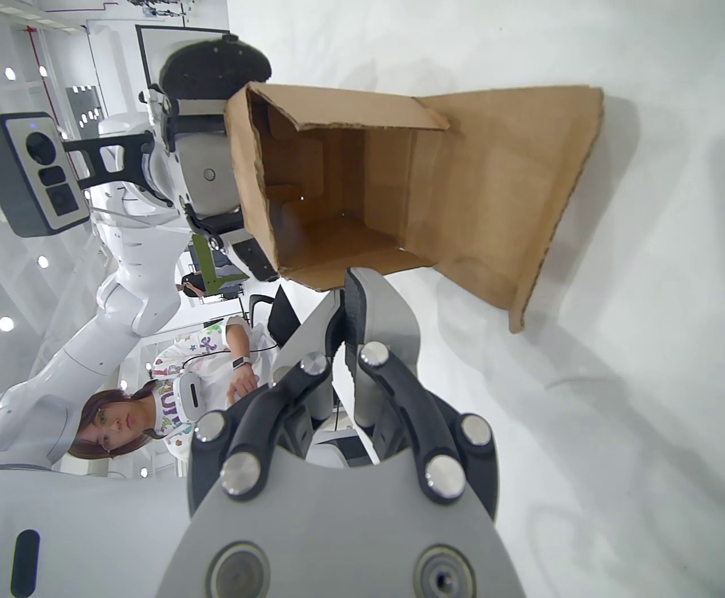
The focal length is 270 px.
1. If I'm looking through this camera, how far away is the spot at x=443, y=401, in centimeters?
I'd estimate 7.5 centimeters.
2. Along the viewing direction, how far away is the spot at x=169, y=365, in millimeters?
I'd estimate 902 millimeters.
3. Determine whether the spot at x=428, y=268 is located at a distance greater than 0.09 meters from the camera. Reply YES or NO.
YES
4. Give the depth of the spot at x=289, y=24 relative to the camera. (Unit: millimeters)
234 millimeters or so.
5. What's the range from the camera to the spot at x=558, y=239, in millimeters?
Around 90 millimeters.
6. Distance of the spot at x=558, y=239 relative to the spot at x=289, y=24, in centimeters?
My estimate is 29.9 centimeters.
